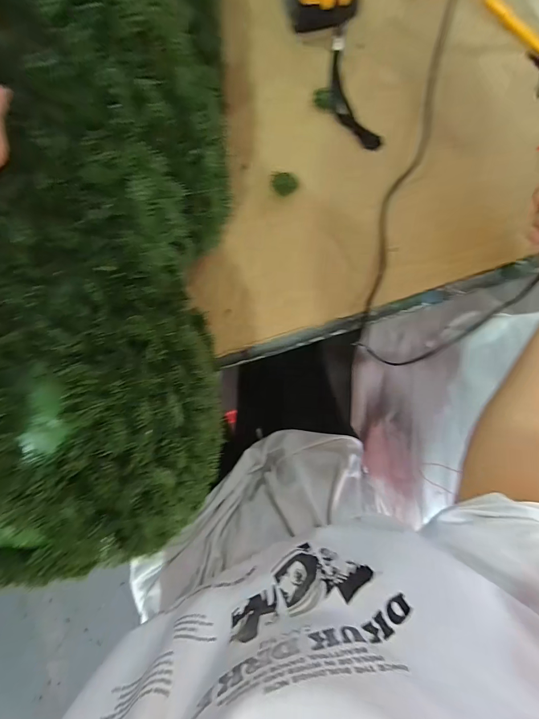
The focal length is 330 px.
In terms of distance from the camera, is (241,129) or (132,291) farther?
(241,129)

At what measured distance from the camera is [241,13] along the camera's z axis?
0.359m

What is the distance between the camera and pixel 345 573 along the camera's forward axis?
0.301 meters

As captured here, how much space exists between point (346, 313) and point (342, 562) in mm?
243

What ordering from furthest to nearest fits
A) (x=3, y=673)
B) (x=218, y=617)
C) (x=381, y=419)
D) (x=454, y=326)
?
(x=3, y=673) → (x=381, y=419) → (x=454, y=326) → (x=218, y=617)

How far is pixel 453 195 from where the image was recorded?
37.2 cm

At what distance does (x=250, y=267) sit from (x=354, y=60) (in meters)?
0.263

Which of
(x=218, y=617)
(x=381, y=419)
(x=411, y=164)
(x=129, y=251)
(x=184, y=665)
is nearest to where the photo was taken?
(x=129, y=251)

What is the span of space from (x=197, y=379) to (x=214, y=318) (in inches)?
4.89

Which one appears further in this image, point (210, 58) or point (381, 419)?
point (381, 419)

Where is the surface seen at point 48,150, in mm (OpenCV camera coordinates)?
(-111, -105, 167)

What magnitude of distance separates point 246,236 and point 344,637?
363 mm

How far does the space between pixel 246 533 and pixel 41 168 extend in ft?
1.389

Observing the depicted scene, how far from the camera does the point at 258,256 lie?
356 mm

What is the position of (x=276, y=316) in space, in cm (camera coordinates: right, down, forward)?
(0.7, -4.6, 35.4)

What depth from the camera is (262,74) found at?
0.357 meters

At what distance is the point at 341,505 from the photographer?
439 millimetres

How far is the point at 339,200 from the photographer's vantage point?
1.191 feet

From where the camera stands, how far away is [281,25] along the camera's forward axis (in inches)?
14.29

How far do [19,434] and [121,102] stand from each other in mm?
189

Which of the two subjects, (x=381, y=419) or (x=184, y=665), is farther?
(x=381, y=419)

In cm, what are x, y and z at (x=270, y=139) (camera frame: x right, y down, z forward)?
(0.2, -23.6, 35.7)

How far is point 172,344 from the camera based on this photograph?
0.218 metres
